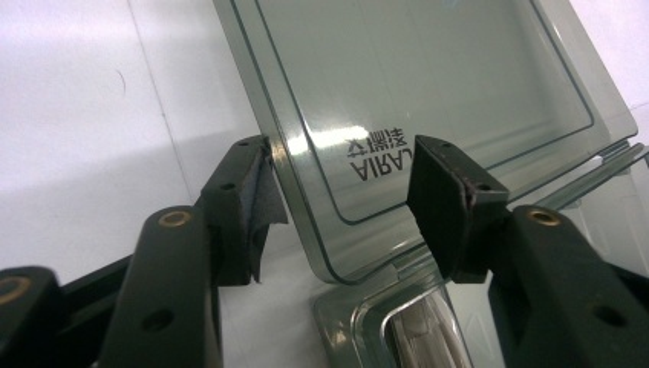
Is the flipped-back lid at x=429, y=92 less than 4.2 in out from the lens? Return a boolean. False
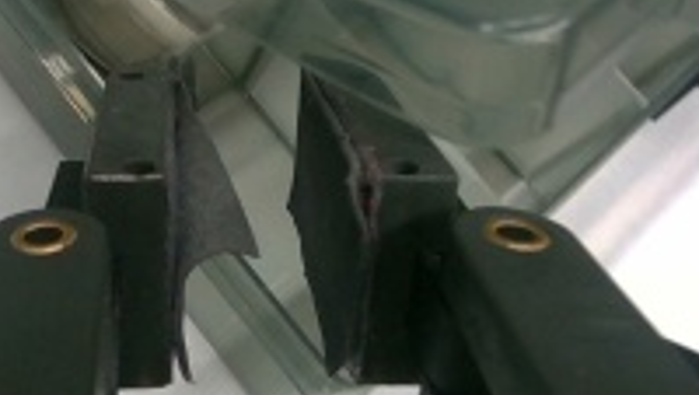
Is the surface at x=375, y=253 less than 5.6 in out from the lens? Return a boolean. True
